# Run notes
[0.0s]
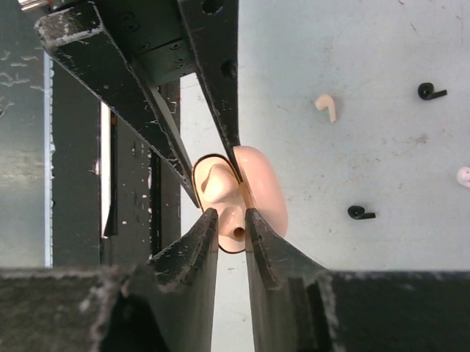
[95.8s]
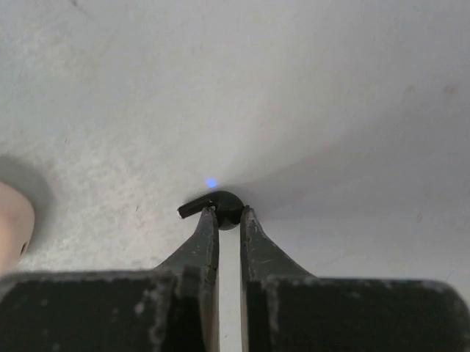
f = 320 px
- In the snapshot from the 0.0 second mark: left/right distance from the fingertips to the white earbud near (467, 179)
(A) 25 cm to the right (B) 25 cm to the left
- A
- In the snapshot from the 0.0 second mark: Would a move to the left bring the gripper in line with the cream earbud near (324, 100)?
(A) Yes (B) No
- B
